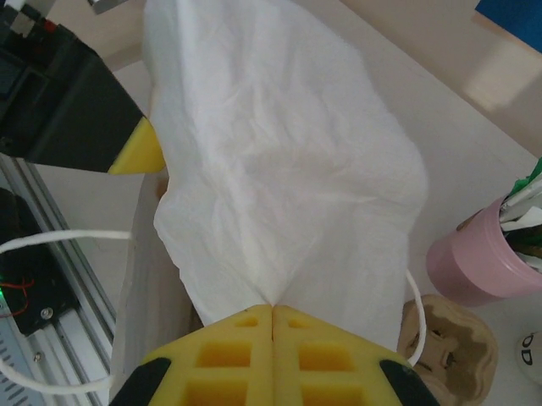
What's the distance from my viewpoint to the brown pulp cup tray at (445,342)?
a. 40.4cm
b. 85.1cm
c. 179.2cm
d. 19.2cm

a

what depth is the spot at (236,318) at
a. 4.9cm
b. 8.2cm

b

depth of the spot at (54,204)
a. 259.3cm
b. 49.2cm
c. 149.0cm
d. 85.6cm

b

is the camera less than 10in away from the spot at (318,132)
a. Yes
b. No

a

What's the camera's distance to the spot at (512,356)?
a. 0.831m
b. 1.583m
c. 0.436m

c

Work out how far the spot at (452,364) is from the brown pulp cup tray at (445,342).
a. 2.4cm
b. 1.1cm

a

